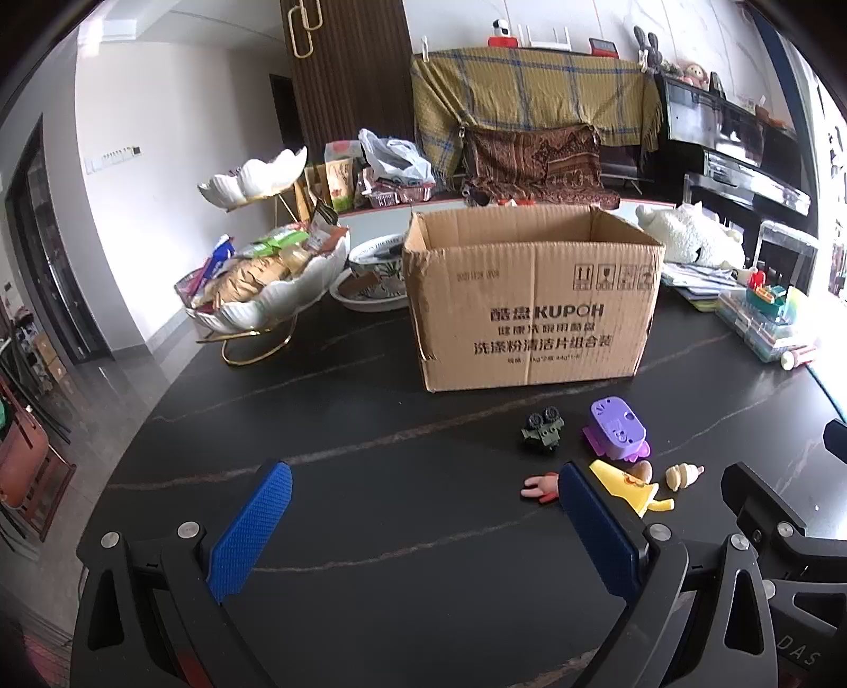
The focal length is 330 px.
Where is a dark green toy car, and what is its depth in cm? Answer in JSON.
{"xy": [541, 432], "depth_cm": 25.7}
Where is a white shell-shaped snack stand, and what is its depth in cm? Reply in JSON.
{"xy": [280, 301], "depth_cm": 37.0}
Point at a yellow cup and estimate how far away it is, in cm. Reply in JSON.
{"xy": [628, 487], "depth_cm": 18.6}
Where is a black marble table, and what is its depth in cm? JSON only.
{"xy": [371, 477], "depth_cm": 27.3}
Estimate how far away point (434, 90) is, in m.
1.109
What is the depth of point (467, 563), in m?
0.202
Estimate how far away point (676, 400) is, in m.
0.273
